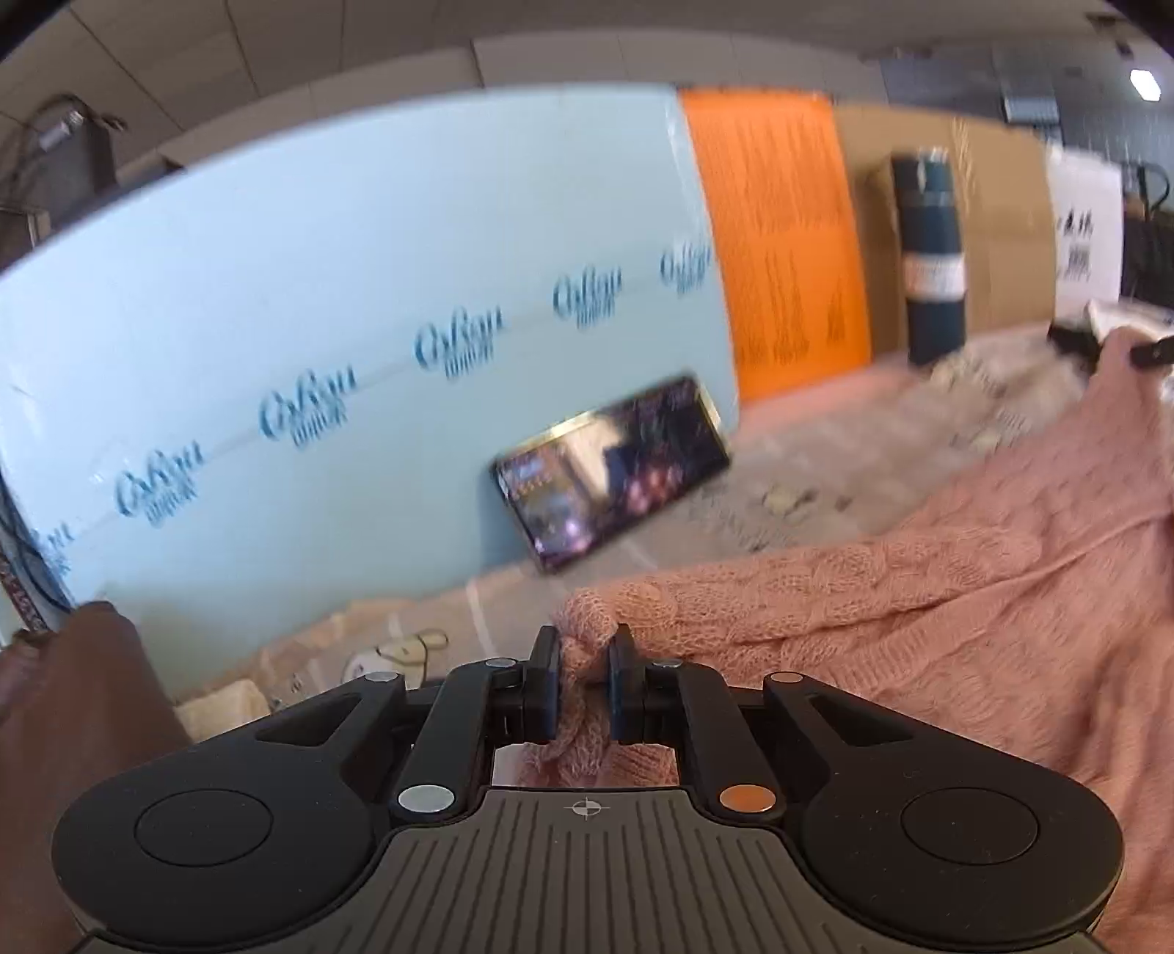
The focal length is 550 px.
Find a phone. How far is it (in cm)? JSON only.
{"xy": [605, 468], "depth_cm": 33.4}
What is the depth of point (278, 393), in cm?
23.2
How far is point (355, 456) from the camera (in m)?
0.263
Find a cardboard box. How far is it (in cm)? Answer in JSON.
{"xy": [1000, 170], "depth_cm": 44.4}
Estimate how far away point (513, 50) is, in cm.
299.5
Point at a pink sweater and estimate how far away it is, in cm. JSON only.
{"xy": [1012, 617], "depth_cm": 17.5}
